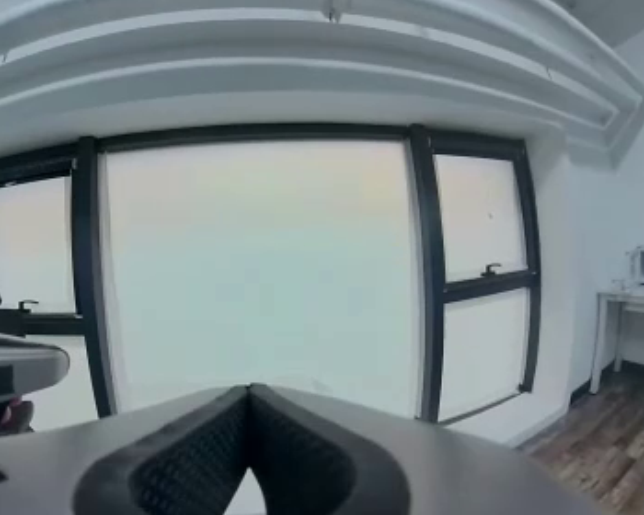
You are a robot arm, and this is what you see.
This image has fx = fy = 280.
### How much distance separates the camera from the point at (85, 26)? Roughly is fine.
About 22 inches.

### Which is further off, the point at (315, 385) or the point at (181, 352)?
The point at (315, 385).

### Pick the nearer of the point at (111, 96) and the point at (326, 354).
The point at (111, 96).

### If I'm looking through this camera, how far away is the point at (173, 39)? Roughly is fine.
About 32 inches.

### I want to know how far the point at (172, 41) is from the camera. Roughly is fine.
About 33 inches.

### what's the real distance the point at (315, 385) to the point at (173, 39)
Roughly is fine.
About 68 inches.

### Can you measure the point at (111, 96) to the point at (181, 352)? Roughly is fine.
About 47 inches.

